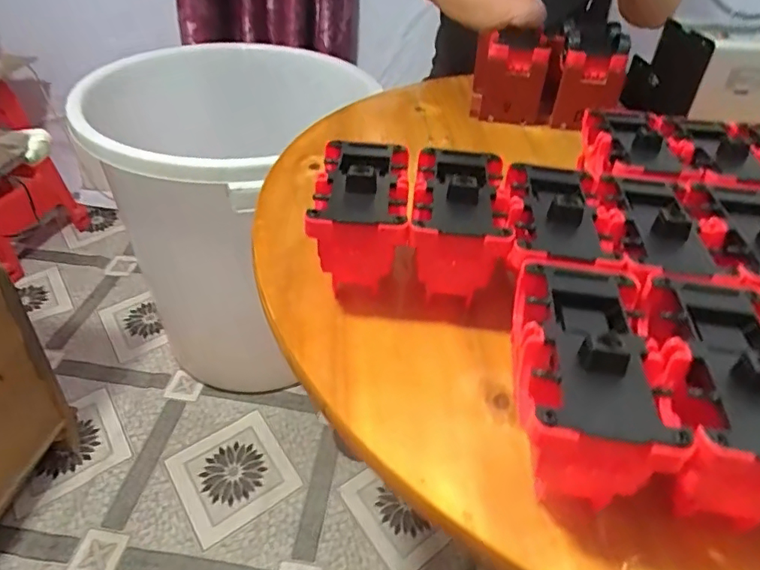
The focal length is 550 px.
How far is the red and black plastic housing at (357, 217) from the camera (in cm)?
49.0
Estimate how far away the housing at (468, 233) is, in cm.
48.4
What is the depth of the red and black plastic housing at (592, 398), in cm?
35.4
